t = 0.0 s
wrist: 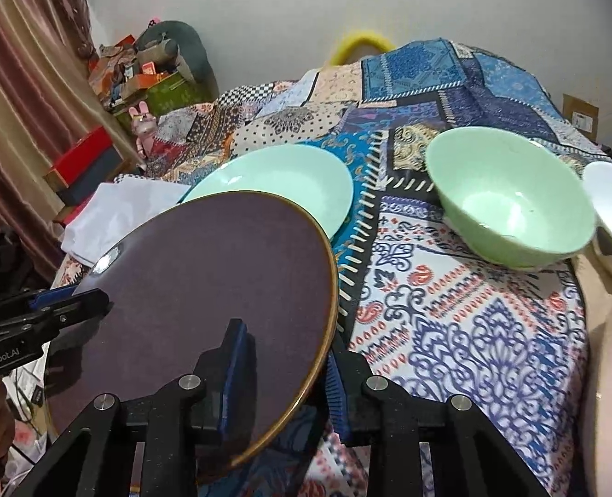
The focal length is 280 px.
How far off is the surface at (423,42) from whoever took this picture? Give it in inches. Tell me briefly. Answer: I'd estimate 21.4 inches.
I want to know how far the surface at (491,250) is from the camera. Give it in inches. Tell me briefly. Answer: 6.0 inches or so.
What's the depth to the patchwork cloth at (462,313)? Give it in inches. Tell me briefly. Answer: The camera is 5.8 inches from the patchwork cloth at (462,313).
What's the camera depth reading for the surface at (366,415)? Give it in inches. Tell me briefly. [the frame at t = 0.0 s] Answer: The depth is 2.7 inches.
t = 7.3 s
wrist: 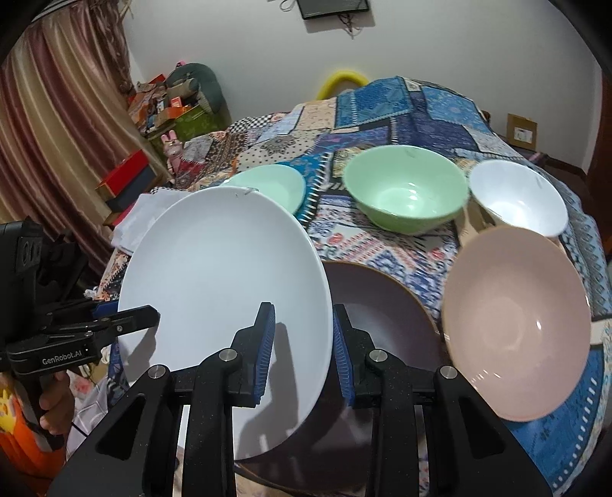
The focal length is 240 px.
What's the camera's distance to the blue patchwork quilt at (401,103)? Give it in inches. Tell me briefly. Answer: 21.3 inches from the camera.
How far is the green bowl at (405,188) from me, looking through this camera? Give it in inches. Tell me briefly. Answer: Looks like 11.1 inches.
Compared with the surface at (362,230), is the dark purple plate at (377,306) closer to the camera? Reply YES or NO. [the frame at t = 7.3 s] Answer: YES
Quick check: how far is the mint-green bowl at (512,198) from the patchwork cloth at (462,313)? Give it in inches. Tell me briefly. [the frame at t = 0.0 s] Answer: They're about 5.3 inches apart.
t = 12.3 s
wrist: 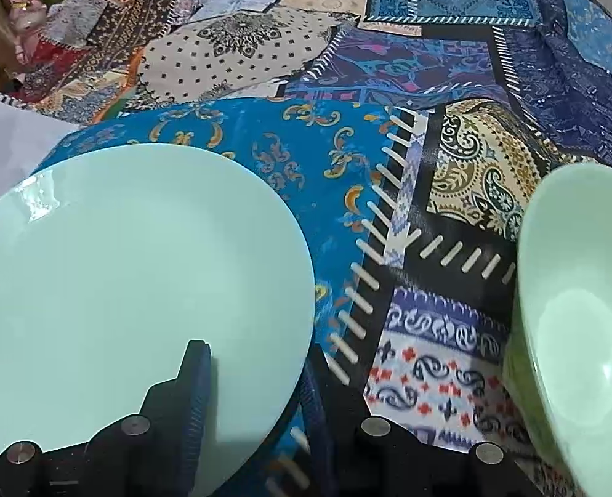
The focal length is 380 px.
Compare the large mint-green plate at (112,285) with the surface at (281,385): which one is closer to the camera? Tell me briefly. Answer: It looks like the surface at (281,385) is nearer.
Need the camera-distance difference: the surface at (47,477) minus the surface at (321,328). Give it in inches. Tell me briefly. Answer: Looks like -3.5 inches.
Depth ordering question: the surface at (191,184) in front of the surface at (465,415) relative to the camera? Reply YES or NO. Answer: NO
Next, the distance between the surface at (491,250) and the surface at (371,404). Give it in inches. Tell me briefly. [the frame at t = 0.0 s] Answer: The distance is about 5.3 inches.
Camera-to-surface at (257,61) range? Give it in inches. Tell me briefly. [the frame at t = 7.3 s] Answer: 46.9 inches or so.
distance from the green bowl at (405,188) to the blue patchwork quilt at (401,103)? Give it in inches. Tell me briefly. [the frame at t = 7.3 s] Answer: Looks like 18.2 inches.
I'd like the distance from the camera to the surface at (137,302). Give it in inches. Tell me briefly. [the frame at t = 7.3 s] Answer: I'd say 6.7 inches.
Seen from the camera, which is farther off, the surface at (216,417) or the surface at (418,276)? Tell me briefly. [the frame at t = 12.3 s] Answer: The surface at (418,276), I'd say.
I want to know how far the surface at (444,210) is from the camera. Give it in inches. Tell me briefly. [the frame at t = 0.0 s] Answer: 7.2 inches.
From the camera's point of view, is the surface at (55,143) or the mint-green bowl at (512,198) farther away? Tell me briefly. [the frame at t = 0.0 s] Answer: The surface at (55,143) is further away.
